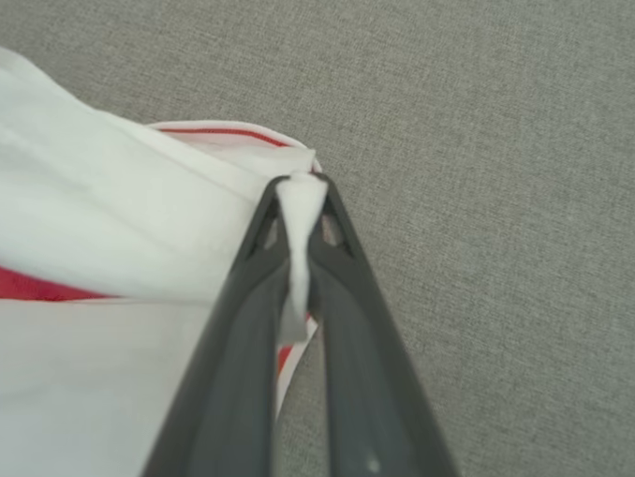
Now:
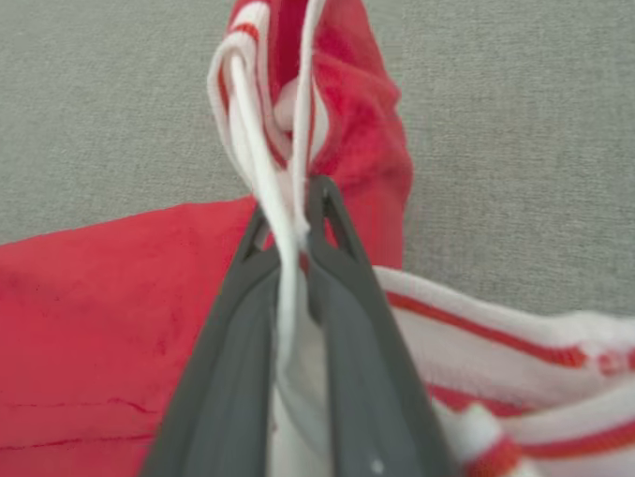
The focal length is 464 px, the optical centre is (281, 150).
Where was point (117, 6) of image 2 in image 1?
out of view
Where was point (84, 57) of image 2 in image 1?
out of view
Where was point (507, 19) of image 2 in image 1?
[401, 41]
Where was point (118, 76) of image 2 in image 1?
out of view
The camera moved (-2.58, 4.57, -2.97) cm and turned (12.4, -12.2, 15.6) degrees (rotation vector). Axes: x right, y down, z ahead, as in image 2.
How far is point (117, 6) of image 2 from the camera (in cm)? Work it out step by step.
Same point in image 1: out of view, so can't triangulate
Estimated depth ≈ 38.2 cm
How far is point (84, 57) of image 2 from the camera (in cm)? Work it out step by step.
Same point in image 1: out of view, so can't triangulate
Estimated depth ≈ 35.7 cm
